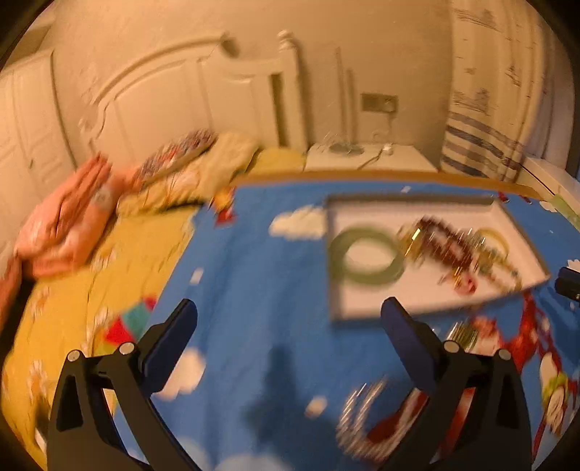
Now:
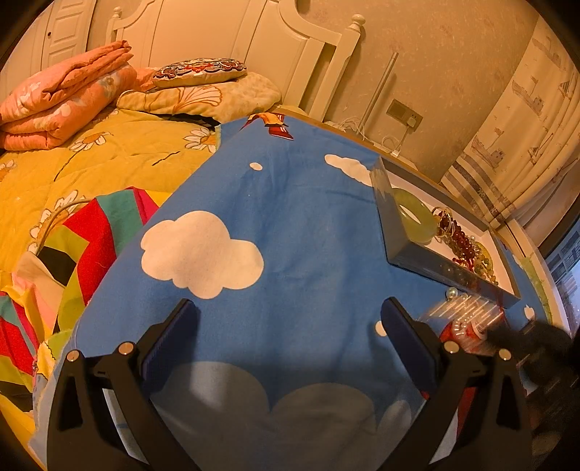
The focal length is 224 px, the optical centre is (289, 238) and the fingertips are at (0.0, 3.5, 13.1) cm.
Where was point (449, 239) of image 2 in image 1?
[434, 253]
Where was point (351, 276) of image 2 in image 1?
[281, 363]
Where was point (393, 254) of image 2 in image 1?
[333, 322]
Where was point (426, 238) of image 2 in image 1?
[391, 276]
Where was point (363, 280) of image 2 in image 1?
[295, 365]
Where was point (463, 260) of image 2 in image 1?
[457, 272]
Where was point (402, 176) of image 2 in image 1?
[361, 202]
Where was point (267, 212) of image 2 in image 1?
[206, 321]
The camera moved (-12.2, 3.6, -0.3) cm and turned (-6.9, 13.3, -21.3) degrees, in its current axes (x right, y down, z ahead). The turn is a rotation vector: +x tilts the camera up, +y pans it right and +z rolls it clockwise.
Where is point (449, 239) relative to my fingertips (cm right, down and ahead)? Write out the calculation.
In image 1: (434, 253)
Lens distortion: too large to triangulate
Estimated depth ≈ 24.7 cm
Right of the camera ≈ 21.7 cm
Down from the camera ≈ 0.1 cm
From the fingertips = (right, down, depth) - fingertips = (21.7, 0.1, 24.7) - (0.0, 3.5, 13.1) = (21.7, -3.4, 11.6) cm
Would the fingertips close on that exact spot? no
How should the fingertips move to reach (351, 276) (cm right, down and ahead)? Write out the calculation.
In image 1: (281, 363)
Lens distortion: significant, but it mostly cancels in the depth
Without the rotation = (281, 363) rotated by (6.9, -13.3, 21.3) degrees = (190, 315)
Parallax in x = 190 - 351 = -161 px
Pixels from centre = 190 - 289 = -99 px
Depth = (focal length * move right - pixels from centre * move ahead) / parallax = (224 * (-12.2) - (-99) * (-0.3)) / (-161) = (-2732.8 - 29.7) / (-161) = -2762.5 / (-161) = 17.2 cm
Right of the camera ≈ 4.9 cm
Down from the camera ≈ 3.0 cm
From the fingertips = (right, down, depth) - fingertips = (4.9, 3.0, 17.2) - (0.0, 3.5, 13.1) = (4.9, -0.5, 4.1) cm
Would the fingertips close on that exact spot? no
